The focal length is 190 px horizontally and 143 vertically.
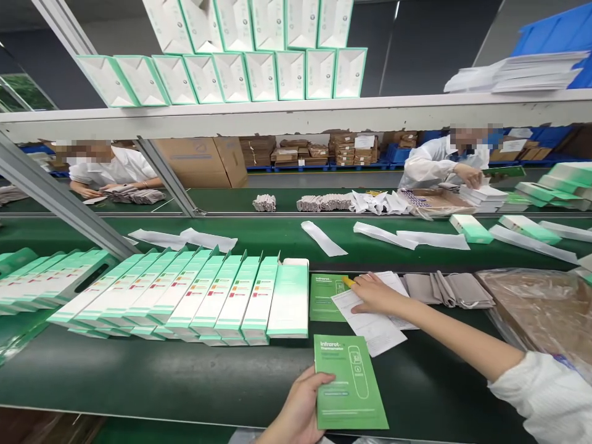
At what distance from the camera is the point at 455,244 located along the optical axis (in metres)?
0.603

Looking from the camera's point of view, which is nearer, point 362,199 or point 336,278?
point 336,278

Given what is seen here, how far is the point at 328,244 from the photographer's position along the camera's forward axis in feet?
2.033

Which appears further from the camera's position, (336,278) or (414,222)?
(414,222)

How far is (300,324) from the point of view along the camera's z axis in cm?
32.1

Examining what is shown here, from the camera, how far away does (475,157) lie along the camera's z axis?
0.990 metres

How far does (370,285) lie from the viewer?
16.38 inches

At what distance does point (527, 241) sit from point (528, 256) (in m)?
0.068

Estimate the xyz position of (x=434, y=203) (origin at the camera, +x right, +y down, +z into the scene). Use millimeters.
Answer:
(670, -120, 891)

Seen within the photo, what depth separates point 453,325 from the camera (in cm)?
29.1

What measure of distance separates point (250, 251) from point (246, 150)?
3.003m

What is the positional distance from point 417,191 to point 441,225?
12.68 inches

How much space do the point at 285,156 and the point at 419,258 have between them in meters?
3.006

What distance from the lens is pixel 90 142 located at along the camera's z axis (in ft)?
3.045

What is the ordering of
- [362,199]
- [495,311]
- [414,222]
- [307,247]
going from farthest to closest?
[362,199] > [414,222] > [307,247] > [495,311]

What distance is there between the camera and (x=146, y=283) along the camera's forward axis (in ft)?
1.375

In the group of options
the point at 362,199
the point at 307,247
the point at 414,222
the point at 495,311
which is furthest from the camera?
the point at 362,199

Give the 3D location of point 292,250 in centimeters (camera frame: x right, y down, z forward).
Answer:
(-1.0, 13.2, 66.8)

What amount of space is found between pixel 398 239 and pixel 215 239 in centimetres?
64.0

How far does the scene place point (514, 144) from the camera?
240.1 centimetres

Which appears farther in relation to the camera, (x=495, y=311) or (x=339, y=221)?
(x=339, y=221)

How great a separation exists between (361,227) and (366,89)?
387.7 cm

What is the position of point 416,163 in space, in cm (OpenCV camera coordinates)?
(57.9, -37.0, 89.3)
